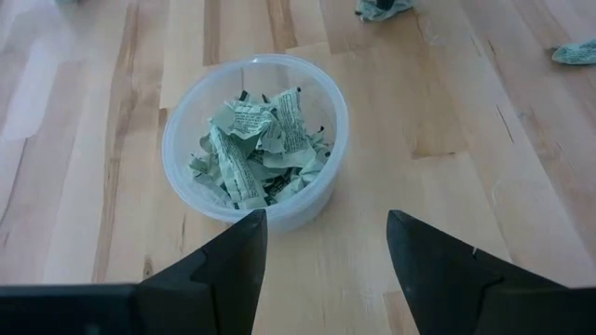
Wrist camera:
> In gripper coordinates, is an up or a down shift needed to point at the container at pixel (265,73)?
Up
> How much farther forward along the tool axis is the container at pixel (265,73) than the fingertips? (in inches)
4.4 inches
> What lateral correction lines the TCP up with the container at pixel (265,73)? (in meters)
Left by 0.033 meters
